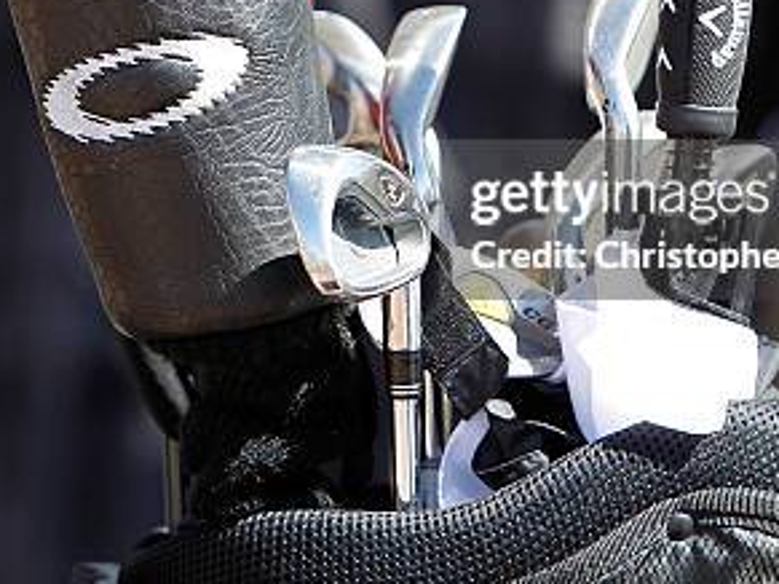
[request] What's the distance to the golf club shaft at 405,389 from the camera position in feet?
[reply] Estimated at 4.9 ft.
